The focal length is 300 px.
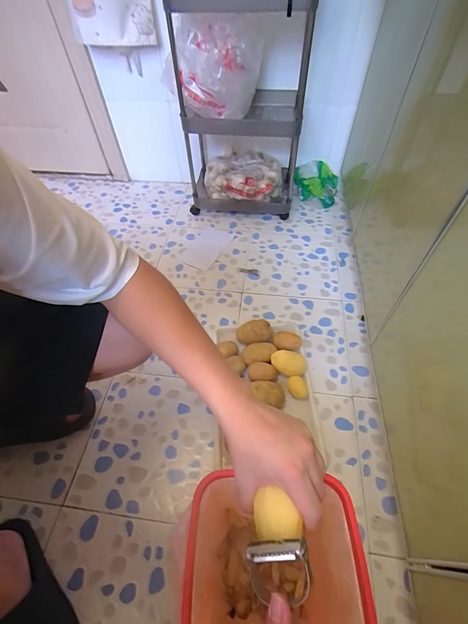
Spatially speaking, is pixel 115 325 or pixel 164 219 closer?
pixel 115 325

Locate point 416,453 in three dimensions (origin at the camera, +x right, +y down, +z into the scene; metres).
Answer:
(0.396, 0.308, 0.653)

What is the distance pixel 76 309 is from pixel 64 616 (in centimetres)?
51.5

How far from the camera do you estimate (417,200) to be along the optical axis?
112.6 cm

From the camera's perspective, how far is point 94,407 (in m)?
0.719

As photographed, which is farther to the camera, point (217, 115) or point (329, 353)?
point (217, 115)

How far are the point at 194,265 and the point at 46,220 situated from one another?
72.3 cm

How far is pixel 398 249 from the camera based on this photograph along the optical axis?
3.476 feet

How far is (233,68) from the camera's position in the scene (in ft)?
2.546

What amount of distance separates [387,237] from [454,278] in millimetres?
257

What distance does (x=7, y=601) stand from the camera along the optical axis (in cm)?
45.2

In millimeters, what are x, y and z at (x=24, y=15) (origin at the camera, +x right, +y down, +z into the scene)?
(-623, -879, 893)

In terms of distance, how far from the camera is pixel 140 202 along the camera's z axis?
47.77 inches

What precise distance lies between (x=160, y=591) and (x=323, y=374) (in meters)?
0.545

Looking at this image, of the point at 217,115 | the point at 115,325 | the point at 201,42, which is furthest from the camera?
the point at 217,115

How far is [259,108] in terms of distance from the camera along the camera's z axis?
1038 millimetres

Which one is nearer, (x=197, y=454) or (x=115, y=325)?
(x=115, y=325)

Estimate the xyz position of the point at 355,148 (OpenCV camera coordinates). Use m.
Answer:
(0.494, -0.666, 1.227)

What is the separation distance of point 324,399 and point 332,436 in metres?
0.086

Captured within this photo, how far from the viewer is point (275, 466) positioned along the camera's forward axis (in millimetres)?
298

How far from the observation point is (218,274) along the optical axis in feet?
3.243

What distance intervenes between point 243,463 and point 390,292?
773 mm

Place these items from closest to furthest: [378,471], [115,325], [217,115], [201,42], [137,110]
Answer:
[115,325]
[378,471]
[201,42]
[217,115]
[137,110]
